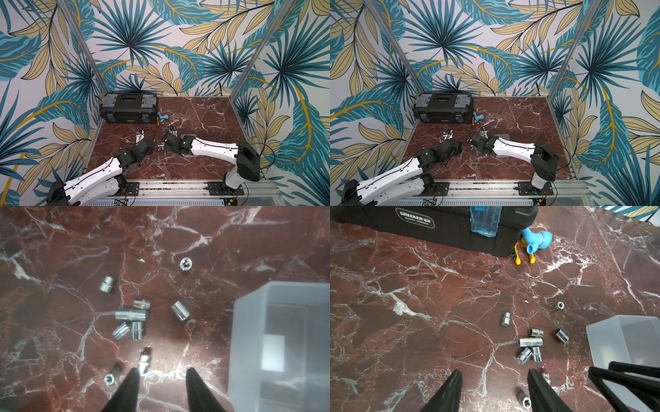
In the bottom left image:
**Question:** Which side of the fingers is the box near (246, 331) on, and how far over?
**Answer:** right 3.5 in

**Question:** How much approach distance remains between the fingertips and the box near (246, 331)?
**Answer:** 1.5 in

